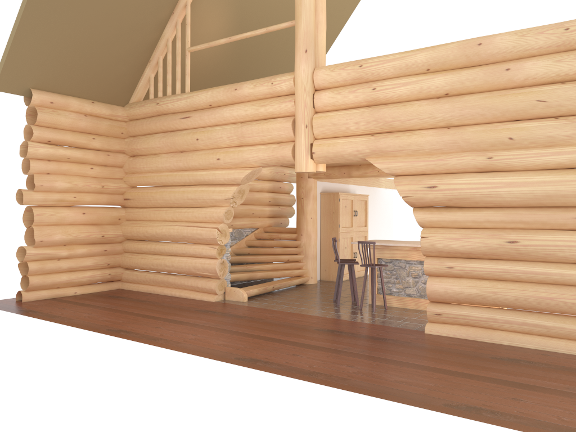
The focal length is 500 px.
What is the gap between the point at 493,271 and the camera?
7.23 metres

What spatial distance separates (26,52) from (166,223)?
14.3 feet

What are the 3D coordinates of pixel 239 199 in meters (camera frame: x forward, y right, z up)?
(10.46, -1.01, 0.35)

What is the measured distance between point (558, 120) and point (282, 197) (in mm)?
8438

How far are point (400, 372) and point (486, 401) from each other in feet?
3.61

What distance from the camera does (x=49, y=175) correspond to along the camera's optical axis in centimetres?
1060

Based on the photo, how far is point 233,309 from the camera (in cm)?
957

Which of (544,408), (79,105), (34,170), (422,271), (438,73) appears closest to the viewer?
(544,408)

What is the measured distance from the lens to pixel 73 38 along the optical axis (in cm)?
1012

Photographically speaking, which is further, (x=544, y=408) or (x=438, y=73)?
(x=438, y=73)

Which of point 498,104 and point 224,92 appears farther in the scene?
point 224,92

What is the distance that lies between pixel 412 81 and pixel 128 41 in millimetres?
6494

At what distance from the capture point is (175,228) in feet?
35.9

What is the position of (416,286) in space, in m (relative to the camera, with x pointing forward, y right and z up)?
(9.68, 2.49, -1.36)

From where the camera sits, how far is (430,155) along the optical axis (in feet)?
25.7

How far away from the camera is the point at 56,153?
10577mm

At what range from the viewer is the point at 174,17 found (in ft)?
36.8

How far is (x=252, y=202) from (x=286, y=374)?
26.0 feet

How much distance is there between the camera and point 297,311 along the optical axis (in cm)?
938

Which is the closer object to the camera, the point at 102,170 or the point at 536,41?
the point at 536,41

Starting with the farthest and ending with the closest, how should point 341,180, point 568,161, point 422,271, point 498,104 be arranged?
point 341,180, point 422,271, point 498,104, point 568,161

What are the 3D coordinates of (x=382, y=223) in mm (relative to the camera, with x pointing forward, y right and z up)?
(17190, 3266, -262)

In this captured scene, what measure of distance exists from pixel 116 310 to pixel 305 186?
5.77 metres
